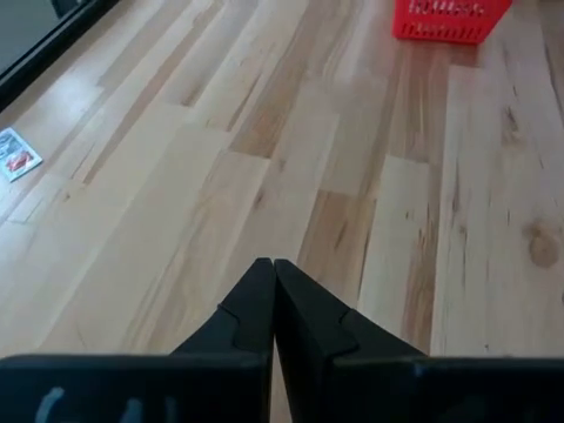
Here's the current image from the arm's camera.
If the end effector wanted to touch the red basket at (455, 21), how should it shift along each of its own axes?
You'd move 199 millimeters to the right, 109 millimeters up and 319 millimeters forward.
